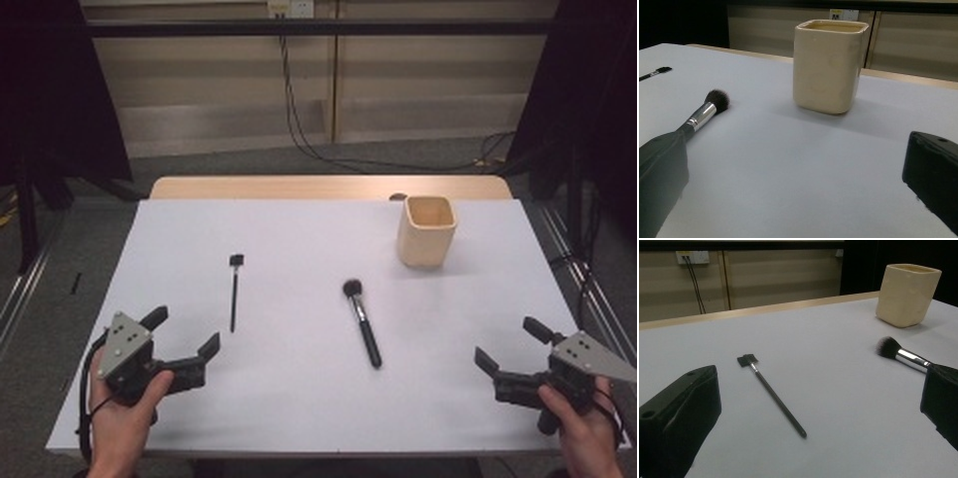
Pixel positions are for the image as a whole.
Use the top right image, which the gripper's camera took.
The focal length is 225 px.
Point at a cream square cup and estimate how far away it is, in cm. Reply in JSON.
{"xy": [830, 64], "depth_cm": 26.7}
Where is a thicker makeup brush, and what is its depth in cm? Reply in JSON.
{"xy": [701, 114], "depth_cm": 28.6}
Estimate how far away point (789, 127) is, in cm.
28.5
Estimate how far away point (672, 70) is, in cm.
47.4
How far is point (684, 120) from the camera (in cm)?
30.5
